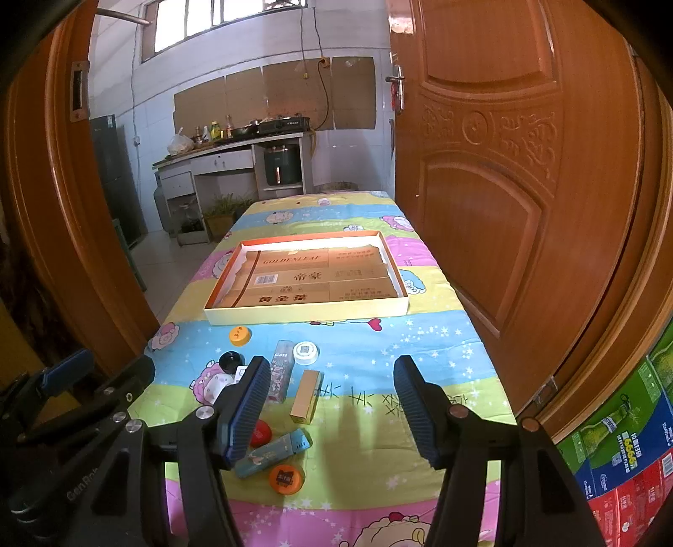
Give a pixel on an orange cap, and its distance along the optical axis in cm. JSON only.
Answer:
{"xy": [286, 479], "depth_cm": 18.6}

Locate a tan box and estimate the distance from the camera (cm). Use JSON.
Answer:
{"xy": [306, 396], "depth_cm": 25.5}

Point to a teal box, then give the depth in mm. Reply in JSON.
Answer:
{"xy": [274, 452], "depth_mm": 208}

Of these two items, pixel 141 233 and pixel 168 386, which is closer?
pixel 168 386

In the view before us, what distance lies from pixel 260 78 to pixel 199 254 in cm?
155.0

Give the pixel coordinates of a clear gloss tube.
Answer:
(281, 375)

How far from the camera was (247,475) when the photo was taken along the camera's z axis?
0.191 meters

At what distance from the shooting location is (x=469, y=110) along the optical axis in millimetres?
464

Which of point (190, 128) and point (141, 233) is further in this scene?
point (141, 233)

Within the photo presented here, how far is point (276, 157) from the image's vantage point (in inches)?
62.86

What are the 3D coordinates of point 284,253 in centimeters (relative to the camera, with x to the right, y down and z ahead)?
(-10.3, -8.5, 53.2)

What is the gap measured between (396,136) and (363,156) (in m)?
1.205

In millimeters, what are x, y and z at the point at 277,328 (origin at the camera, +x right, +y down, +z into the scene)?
(-80, 49, 359)

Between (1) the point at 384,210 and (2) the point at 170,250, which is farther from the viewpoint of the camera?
(2) the point at 170,250

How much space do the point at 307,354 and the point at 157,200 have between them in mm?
2383

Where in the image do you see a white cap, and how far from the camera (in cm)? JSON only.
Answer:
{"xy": [306, 352], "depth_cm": 30.8}

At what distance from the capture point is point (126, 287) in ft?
0.986

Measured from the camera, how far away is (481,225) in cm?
58.3

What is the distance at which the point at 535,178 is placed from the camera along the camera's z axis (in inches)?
14.62

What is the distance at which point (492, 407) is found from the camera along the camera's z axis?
9.20 inches

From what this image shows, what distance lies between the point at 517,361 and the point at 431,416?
2.155ft

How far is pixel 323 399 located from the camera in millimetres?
268
